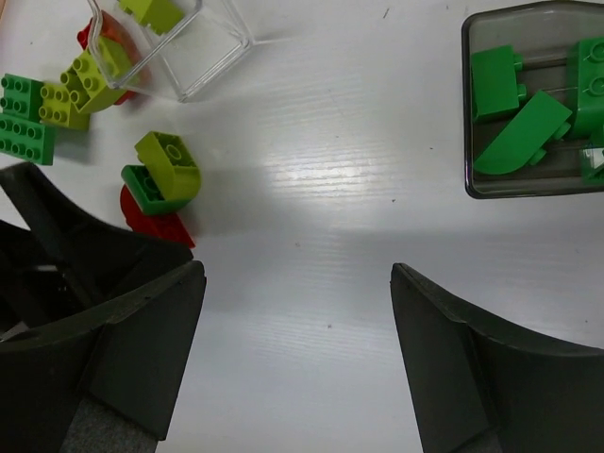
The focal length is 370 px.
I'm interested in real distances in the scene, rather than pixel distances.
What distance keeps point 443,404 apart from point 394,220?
6.24 inches

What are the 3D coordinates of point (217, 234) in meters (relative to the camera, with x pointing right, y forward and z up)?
(-0.072, 0.286, -0.008)

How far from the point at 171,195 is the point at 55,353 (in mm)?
210

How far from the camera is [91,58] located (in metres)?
0.258

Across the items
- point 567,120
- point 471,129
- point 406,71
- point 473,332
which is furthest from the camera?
point 406,71

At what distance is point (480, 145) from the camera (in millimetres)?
204

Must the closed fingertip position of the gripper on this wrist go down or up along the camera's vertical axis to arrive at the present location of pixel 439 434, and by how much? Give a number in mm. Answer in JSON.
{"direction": "down", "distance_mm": 35}

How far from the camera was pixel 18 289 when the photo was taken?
0.175 metres

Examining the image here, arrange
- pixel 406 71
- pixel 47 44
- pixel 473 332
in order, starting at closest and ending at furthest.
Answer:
1. pixel 473 332
2. pixel 406 71
3. pixel 47 44

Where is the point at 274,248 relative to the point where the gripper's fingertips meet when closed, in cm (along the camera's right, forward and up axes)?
(-2.1, 12.3, 0.1)

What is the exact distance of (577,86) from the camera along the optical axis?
0.185 m

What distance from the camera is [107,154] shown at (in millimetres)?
313

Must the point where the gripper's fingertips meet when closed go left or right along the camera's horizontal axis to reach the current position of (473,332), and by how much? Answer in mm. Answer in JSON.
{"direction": "right", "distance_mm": 41}

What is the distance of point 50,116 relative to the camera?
0.303 meters

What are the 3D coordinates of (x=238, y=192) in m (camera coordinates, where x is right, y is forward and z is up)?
(-0.054, 0.276, 0.024)

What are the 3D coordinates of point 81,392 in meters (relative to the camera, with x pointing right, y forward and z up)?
(-0.044, 0.071, -0.033)

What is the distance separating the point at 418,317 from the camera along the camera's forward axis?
11.2cm

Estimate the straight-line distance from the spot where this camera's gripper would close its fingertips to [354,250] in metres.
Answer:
0.109

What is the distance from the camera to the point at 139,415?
0.095 m

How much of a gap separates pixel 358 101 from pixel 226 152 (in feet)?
0.338

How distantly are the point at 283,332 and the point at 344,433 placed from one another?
86 mm

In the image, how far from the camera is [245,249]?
0.917 ft

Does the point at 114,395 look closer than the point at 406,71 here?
Yes

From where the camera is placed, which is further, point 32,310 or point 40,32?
point 40,32

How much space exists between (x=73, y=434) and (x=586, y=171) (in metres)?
0.236

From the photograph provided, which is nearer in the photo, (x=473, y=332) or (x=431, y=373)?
(x=473, y=332)
